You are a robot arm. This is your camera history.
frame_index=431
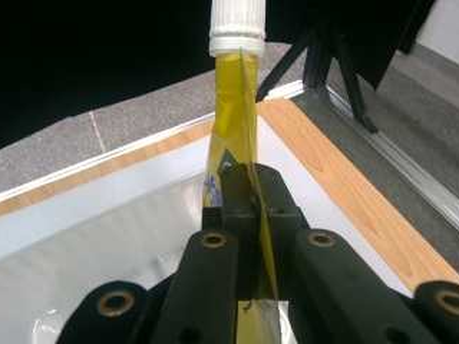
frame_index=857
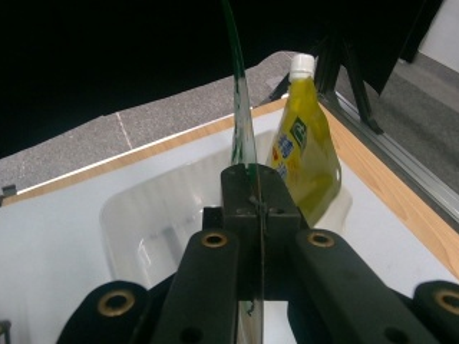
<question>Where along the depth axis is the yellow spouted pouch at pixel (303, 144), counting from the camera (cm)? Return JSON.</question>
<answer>{"value_cm": 26.1}</answer>
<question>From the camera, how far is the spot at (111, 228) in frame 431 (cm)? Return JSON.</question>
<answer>{"value_cm": 24.8}</answer>
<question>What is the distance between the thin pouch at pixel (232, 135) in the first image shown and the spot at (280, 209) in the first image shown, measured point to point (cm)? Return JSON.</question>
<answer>{"value_cm": 5.1}</answer>
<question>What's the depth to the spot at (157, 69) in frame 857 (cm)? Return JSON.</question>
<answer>{"value_cm": 123.9}</answer>
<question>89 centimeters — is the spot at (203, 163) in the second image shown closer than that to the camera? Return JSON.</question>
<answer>{"value": true}</answer>
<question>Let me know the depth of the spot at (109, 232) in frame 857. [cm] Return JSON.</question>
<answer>{"value_cm": 31.5}</answer>
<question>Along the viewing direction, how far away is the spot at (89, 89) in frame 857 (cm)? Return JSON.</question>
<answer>{"value_cm": 115.9}</answer>
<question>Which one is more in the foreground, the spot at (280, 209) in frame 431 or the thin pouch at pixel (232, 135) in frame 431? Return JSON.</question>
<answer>{"value": "spot at (280, 209) in frame 431"}</answer>
